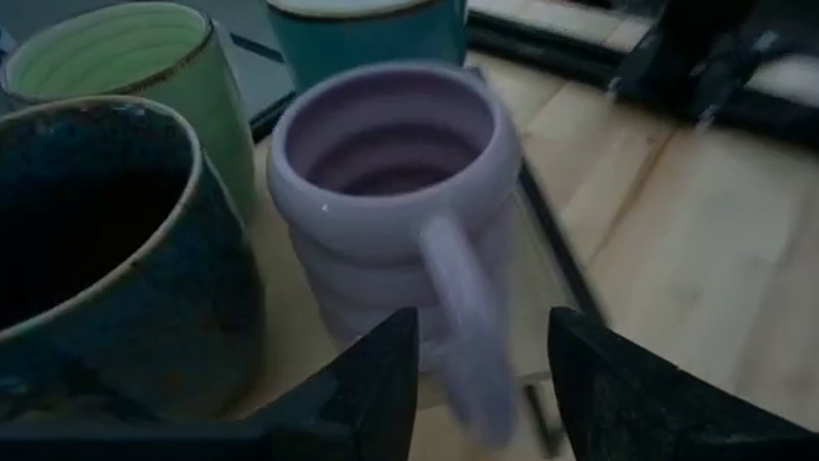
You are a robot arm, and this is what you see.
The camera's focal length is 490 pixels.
In the wrist view, the vertical jog that puts the tool tip in line with the ribbed lavender mug at (398, 198) is 0.02m up.
The forward offset of the ribbed lavender mug at (398, 198) from the gripper's fingertips along the gripper's pointing direction is 0.04m.
